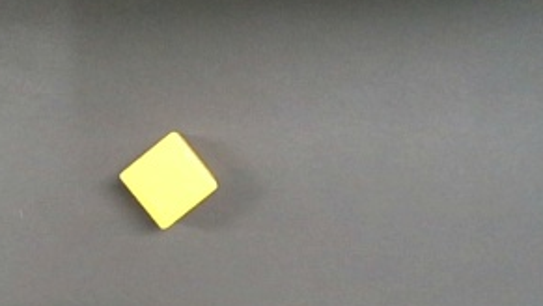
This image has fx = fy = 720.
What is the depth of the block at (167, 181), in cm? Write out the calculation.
Actual span ≈ 5.3 cm
Edge pixels: (139, 205), (199, 157)
Apparent span = √((199 − 139)² + (205 − 157)²) = 77 px
Depth = focal length × actual span ÷ apparent span = 720 × 5.3 ÷ 77 = 49.6 cm
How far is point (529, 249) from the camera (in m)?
0.553
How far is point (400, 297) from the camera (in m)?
0.562
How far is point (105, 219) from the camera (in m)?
0.561
